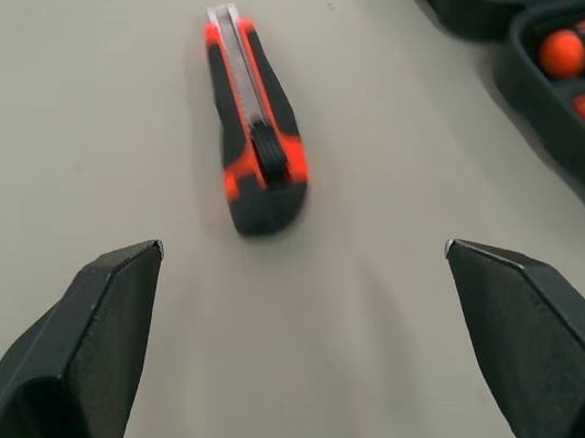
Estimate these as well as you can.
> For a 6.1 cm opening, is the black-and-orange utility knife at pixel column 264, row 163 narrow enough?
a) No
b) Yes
b
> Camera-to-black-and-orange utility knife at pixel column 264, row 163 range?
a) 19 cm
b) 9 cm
a
